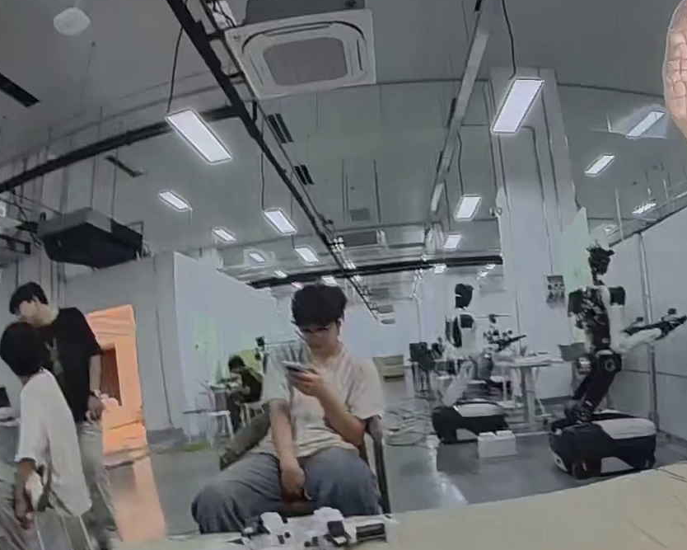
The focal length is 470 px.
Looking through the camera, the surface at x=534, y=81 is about 409.0 centimeters away.
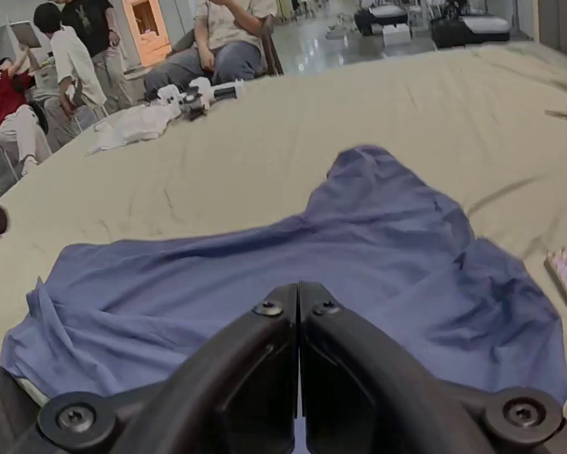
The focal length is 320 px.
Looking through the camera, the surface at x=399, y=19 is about 310.1 centimeters away.
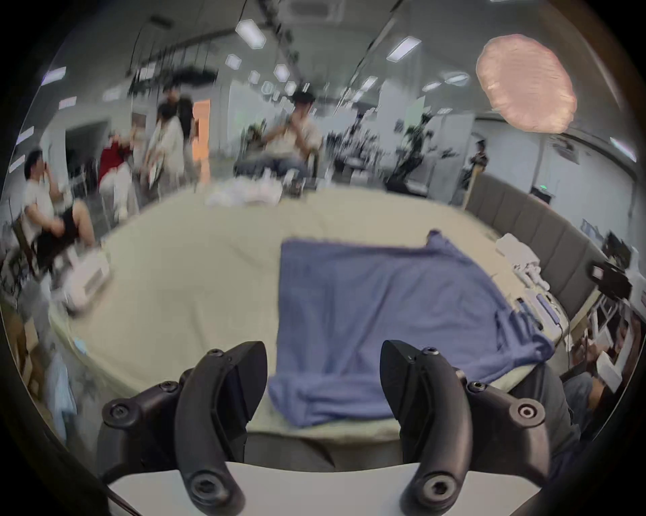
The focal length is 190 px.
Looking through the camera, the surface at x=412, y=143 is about 238.6 centimeters away.
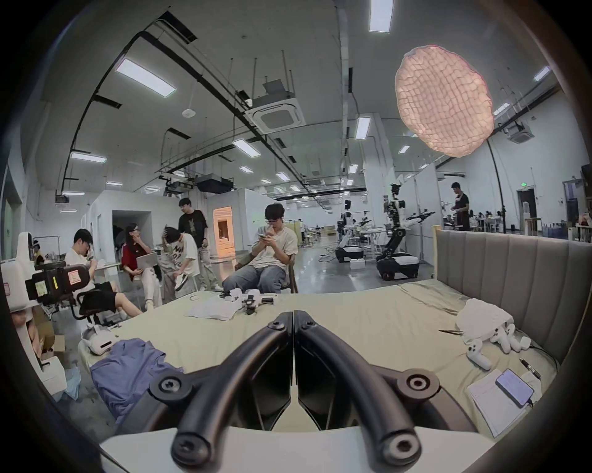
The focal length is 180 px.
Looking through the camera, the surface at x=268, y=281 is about 141.6 centimeters away.
